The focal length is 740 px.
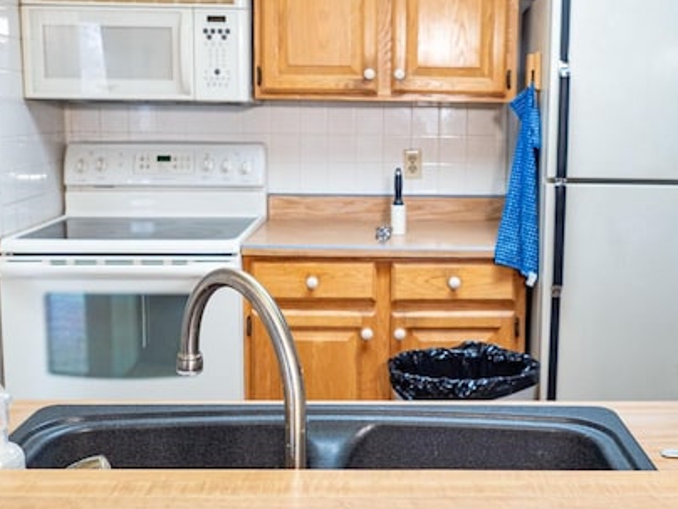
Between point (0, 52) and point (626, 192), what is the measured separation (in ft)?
6.53

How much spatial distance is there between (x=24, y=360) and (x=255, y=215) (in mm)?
928

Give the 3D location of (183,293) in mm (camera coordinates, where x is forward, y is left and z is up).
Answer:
(2352, 471, -115)

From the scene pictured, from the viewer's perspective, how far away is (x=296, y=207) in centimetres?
292

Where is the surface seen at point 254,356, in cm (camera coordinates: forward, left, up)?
(247, 27, -33)

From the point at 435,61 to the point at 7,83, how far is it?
4.58ft

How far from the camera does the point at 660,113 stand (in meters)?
2.06

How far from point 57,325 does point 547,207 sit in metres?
1.54

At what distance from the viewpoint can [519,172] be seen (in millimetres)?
2251

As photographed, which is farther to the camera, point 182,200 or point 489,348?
point 182,200

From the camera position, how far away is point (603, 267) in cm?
216

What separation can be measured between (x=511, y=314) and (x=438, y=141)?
811 millimetres

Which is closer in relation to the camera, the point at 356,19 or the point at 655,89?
the point at 655,89

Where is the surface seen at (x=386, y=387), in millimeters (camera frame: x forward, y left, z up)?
(2424, -158, -426)

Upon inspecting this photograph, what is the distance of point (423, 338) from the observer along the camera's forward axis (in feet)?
7.95

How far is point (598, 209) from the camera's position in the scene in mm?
2131

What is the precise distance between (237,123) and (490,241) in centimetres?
112

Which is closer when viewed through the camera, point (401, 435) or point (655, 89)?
point (401, 435)

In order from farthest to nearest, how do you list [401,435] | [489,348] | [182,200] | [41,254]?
[182,200] > [41,254] > [489,348] > [401,435]

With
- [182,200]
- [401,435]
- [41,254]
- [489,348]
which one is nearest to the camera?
[401,435]

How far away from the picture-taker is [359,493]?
0.63 m

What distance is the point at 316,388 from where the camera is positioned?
2.46m

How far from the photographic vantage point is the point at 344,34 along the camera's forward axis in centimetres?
250
